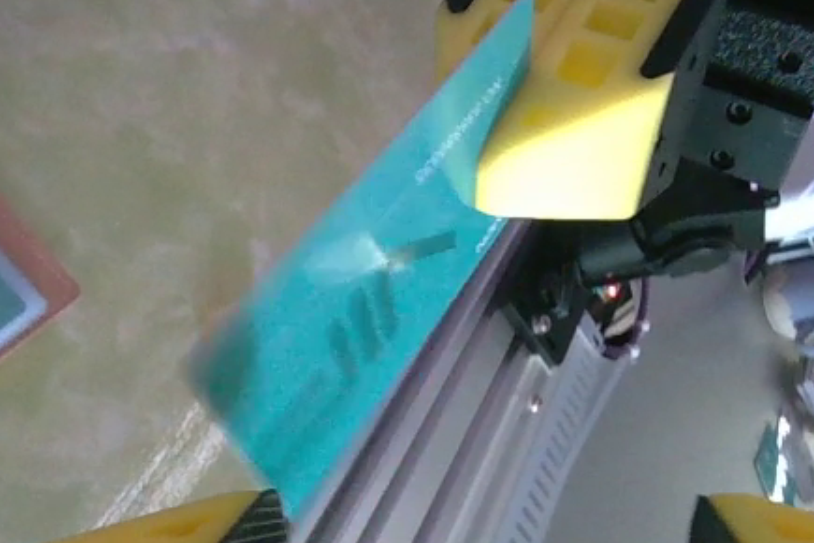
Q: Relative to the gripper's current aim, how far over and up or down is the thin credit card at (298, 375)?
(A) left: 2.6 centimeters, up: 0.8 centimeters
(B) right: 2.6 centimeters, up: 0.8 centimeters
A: (A)
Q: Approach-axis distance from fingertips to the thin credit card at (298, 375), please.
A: 1.1 centimeters
